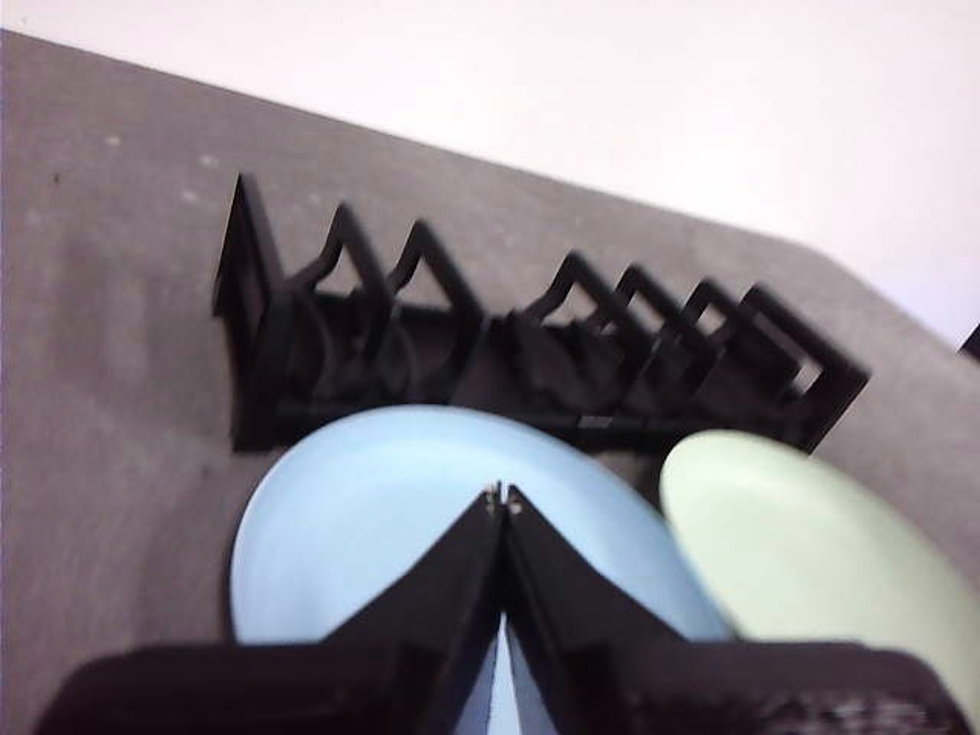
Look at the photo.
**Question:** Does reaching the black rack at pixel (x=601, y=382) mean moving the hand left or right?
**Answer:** right

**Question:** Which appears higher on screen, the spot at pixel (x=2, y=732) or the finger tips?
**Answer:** the finger tips

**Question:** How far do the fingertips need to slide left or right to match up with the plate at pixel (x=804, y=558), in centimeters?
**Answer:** 17.5 centimeters to the right

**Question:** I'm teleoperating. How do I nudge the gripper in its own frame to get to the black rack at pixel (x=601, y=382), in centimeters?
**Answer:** 6.2 centimeters to the right, 9.1 centimeters down and 30.5 centimeters forward

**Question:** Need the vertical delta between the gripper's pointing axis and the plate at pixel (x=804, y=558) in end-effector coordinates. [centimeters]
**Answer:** 17.5 centimeters down

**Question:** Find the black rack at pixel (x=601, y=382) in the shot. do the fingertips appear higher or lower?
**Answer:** lower

